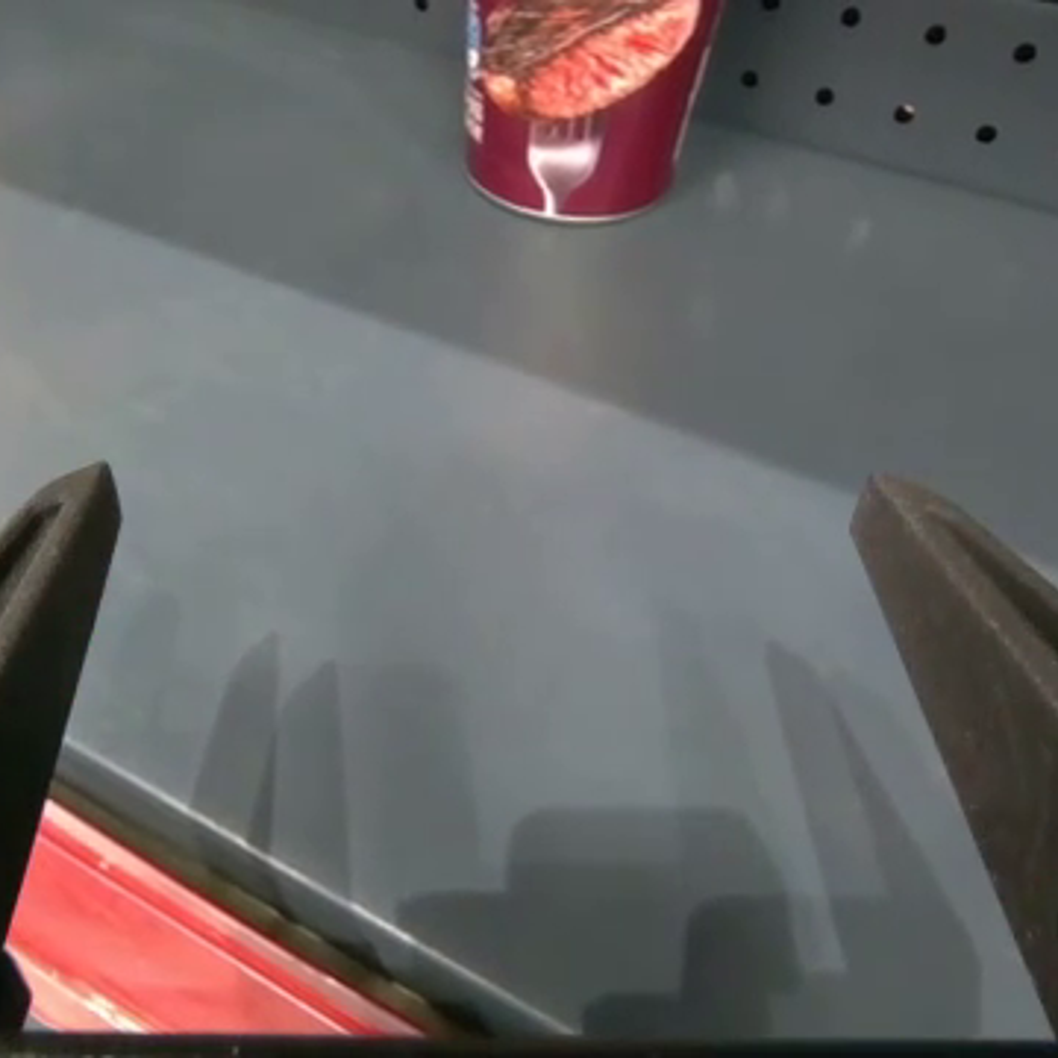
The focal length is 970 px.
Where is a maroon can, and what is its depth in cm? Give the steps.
Position in the image: (583, 63)
Edge pixels: (468, 110), (689, 110)
Apparent size = 689 - 468 = 221 px
Physical size: about 6.4 cm
Depth = focal length * physical size / apparent size = 970 * 6.4 / 221 = 28.1 cm
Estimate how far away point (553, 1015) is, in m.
0.159
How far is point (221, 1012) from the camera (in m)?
0.176
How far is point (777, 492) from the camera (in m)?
0.234
